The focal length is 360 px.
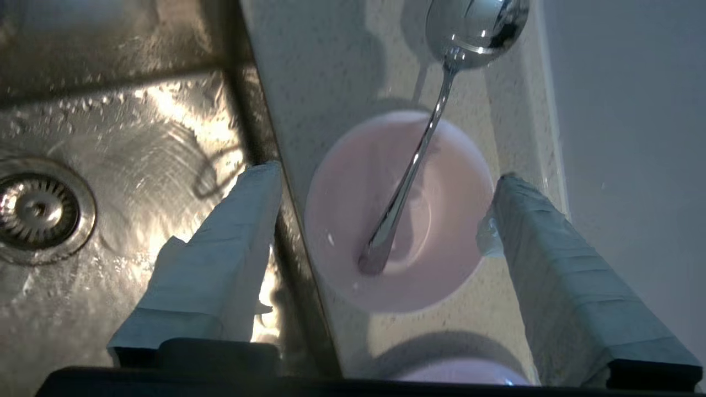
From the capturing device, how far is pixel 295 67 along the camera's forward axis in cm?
22.2

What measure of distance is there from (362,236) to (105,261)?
0.328m

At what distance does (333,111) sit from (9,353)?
448mm

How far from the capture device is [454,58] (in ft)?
0.609

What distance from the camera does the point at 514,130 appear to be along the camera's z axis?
25.1cm

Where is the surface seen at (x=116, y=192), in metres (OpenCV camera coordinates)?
(-0.266, -0.008, 0.392)

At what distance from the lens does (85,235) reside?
38.9 centimetres

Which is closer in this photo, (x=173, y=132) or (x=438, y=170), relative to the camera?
(x=438, y=170)

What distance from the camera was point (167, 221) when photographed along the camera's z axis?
1.336 ft

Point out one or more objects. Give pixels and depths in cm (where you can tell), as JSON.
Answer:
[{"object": "silver spoon", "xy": [420, 149]}, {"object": "lavender plate", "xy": [457, 375]}, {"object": "counter", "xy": [331, 83], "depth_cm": 22.9}, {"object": "sink", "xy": [110, 138], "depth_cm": 38.4}, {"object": "pale pink bowl", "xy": [358, 220], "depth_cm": 24.1}]

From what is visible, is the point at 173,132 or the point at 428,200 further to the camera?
the point at 173,132

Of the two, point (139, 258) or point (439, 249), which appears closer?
point (439, 249)

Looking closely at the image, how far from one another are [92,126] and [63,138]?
0.032 meters

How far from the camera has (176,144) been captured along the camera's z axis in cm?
39.8

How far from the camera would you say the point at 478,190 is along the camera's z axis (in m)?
0.225

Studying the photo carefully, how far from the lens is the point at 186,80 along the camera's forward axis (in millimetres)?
386

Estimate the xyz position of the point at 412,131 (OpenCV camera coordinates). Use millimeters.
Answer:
(34, -41, 211)

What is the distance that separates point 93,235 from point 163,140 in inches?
5.14
